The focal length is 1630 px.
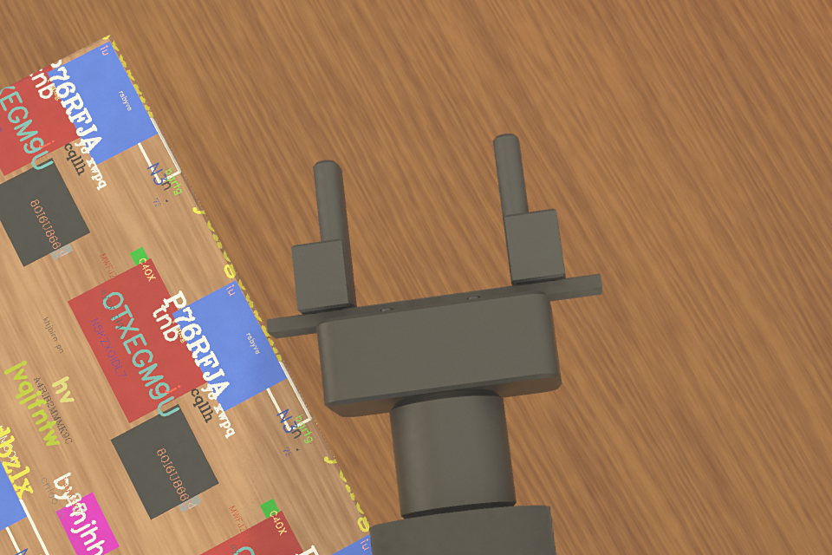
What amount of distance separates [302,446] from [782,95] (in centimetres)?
112.5

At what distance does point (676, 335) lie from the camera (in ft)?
5.949

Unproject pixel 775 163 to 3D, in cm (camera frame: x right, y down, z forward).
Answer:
(40.9, -13.0, 185.2)

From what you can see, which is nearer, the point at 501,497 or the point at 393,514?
the point at 501,497

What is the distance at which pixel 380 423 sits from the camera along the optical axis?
1.795 meters

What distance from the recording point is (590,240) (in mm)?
1834

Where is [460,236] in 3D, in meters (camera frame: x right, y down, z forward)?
(0.050, -0.046, 1.836)

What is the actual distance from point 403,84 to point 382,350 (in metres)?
1.275

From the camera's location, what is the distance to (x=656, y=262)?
182.9cm

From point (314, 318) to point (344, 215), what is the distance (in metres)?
0.044

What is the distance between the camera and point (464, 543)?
591 mm

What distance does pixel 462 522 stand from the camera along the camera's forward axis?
593mm

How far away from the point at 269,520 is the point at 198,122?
103.5 cm

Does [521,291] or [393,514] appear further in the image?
[393,514]

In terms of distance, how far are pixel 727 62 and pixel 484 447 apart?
4.402ft

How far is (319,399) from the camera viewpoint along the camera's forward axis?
1.800 metres

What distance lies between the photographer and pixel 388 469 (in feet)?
5.856

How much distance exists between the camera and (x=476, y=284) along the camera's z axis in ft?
5.987

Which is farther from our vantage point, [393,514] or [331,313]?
[393,514]

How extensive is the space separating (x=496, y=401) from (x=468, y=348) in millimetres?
25

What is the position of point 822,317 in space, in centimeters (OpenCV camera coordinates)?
(45.3, 4.5, 181.7)
